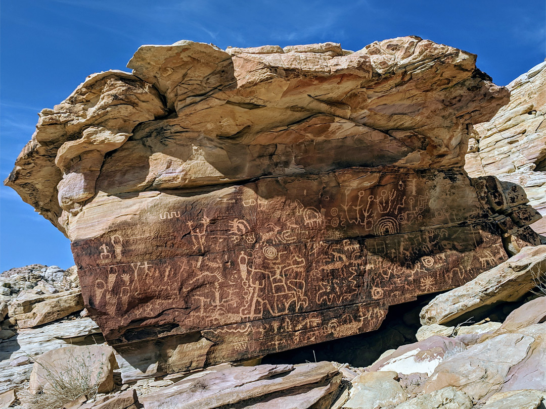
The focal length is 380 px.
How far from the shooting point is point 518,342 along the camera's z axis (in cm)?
420

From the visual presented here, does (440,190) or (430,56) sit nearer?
(430,56)

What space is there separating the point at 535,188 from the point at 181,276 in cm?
1019

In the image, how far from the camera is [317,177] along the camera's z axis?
711cm

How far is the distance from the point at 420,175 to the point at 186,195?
4713 millimetres

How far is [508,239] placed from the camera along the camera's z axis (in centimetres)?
782

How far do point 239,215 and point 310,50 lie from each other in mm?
3051

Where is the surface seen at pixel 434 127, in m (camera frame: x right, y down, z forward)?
(3.15, -1.51, 7.36)

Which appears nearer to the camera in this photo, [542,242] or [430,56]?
[430,56]

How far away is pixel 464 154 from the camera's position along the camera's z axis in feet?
26.1

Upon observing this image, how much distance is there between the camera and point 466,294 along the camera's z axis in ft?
21.0

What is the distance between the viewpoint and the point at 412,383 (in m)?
4.47

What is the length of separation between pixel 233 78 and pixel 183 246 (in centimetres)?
284

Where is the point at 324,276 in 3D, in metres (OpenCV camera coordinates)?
(0.92, 1.28, 6.70)

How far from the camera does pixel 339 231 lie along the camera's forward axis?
7.05m

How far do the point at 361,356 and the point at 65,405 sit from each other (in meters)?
4.96

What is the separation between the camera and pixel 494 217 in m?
7.98

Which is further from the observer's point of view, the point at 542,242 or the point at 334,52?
the point at 542,242

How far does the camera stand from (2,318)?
6719mm

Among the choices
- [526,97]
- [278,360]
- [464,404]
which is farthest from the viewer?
[526,97]

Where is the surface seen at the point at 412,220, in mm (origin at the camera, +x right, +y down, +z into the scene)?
(2798, 319, 7539)

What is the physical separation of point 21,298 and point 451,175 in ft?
29.4

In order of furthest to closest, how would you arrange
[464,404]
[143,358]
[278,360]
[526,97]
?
[526,97], [278,360], [143,358], [464,404]
